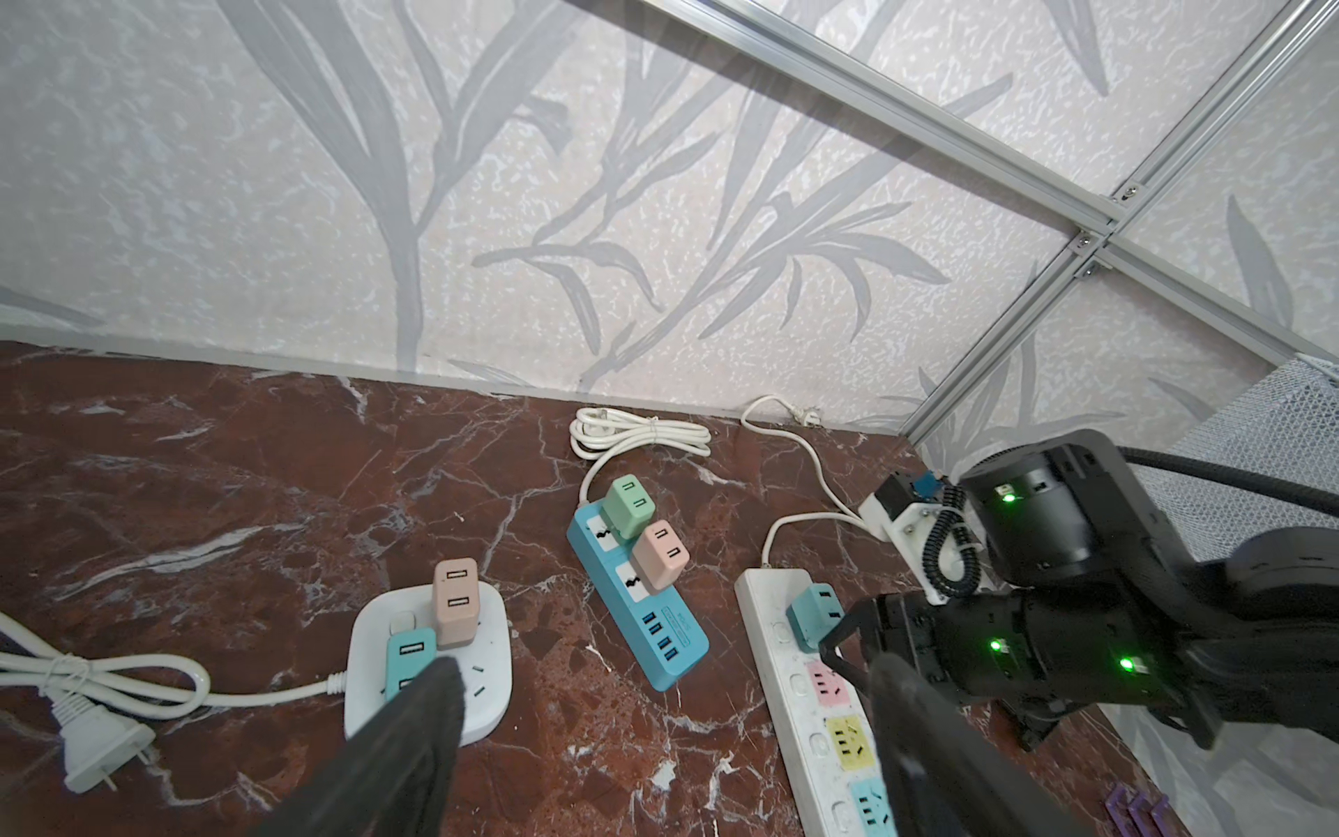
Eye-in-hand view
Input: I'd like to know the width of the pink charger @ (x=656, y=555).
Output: Something like 4.7cm.
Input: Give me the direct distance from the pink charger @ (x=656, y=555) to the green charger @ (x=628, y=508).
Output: It's about 4.5cm.
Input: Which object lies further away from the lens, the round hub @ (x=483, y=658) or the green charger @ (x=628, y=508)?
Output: The green charger lies farther out.
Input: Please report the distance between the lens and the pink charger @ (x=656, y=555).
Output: I'd say 38.6cm.
